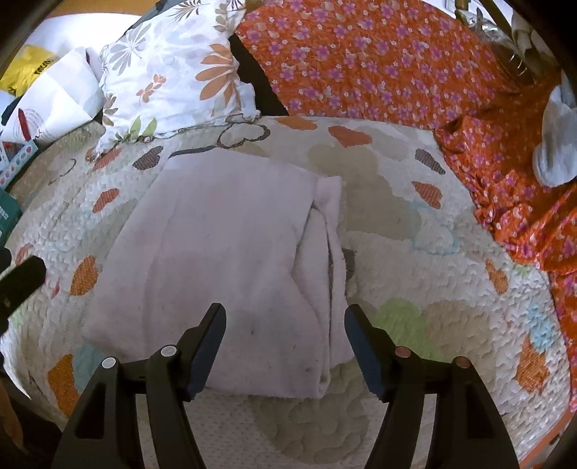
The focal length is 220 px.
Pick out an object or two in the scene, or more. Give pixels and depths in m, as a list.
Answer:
- heart-patterned quilt (433, 289): 0.199 m
- folded pale pink garment (224, 260): 0.172 m

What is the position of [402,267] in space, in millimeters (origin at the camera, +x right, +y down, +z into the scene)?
(127, 21, 215)

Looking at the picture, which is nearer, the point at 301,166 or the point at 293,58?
the point at 301,166

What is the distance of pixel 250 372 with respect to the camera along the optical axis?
12.9 centimetres

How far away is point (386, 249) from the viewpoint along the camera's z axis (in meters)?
0.230

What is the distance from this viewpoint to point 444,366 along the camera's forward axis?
6.3 centimetres

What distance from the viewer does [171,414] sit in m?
0.042

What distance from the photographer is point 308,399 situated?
0.441 feet

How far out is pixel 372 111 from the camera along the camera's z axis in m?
0.440

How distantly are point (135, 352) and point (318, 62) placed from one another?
22.59 inches

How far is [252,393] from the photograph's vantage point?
0.414 feet

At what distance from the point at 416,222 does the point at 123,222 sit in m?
0.397

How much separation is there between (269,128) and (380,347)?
1.354 feet

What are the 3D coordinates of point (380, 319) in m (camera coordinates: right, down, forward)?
(0.086, 0.064, 0.180)

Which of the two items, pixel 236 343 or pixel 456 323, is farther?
pixel 456 323

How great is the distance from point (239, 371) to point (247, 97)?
50.9 centimetres

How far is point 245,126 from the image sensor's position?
38.9cm

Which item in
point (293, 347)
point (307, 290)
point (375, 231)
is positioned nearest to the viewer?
point (293, 347)
